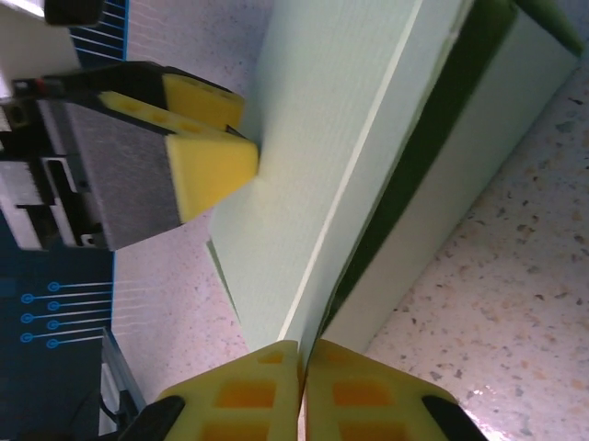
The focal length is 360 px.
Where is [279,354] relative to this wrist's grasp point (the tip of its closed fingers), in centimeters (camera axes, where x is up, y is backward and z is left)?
(0.5, 1.2, 0.5)

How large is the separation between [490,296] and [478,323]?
11 mm

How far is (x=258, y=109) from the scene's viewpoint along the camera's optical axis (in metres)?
0.159

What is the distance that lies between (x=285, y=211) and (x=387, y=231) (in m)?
0.038

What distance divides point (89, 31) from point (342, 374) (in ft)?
2.532

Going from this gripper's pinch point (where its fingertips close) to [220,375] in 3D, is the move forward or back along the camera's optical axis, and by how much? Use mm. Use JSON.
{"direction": "back", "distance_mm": 21}

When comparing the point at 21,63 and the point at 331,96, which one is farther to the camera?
the point at 21,63

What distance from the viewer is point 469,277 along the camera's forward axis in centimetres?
12.5

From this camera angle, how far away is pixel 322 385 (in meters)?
0.068

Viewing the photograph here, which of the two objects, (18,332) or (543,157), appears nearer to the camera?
(543,157)

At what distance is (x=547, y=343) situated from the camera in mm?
106

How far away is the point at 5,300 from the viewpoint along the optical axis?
0.617 metres

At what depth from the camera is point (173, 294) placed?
37.6 cm

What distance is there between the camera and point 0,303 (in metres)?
0.613

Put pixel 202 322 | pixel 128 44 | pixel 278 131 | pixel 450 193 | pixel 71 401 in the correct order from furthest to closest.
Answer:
1. pixel 71 401
2. pixel 128 44
3. pixel 202 322
4. pixel 278 131
5. pixel 450 193

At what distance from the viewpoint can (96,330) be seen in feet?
2.324

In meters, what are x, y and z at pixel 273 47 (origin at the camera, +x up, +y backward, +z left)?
(0.073, -0.148, 0.009)

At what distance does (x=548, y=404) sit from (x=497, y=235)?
0.052 m

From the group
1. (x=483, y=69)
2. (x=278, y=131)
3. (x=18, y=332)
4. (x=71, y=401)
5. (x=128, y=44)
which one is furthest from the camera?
(x=71, y=401)

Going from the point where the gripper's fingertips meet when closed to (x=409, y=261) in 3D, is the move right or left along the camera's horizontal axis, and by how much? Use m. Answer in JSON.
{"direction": "right", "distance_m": 0.040}

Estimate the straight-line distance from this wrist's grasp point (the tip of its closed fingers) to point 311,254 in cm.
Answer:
3.4

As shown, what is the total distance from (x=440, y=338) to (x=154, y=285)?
1.246ft

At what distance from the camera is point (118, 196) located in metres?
0.135

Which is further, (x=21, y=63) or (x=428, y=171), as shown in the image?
(x=21, y=63)

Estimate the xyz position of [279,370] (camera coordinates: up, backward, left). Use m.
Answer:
(-0.030, -0.073, 0.003)

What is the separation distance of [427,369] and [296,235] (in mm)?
73

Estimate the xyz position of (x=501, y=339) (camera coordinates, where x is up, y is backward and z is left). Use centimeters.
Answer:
(-3.8, -11.6, -6.7)
